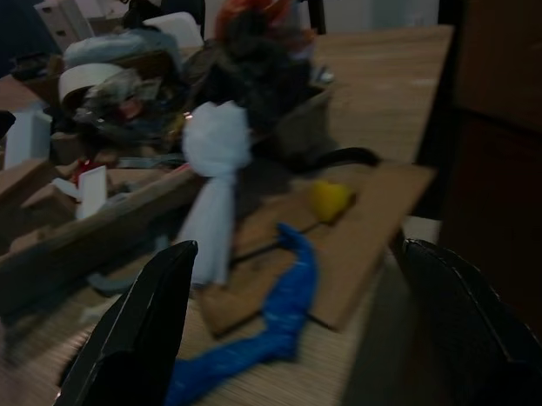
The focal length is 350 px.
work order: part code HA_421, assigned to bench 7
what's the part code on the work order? HA_421
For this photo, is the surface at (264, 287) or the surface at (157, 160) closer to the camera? The surface at (264, 287).
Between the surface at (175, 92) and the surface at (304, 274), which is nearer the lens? The surface at (304, 274).
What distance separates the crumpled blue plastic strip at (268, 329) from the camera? Roughly 18.8 cm.
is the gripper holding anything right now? no, it looks empty
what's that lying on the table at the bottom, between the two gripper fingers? a twisted blue strip, looks like plastic
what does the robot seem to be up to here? it looks like it's reaching toward a cluttered table to pick up or sort odds and ends.
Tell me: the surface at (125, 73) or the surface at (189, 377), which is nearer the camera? The surface at (189, 377).
